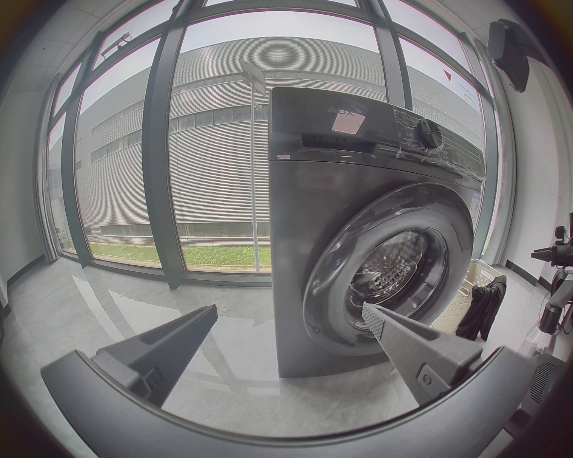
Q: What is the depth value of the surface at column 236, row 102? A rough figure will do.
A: 71 cm
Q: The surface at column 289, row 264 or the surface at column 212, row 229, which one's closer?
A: The surface at column 289, row 264
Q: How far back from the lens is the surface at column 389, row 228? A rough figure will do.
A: 25 cm
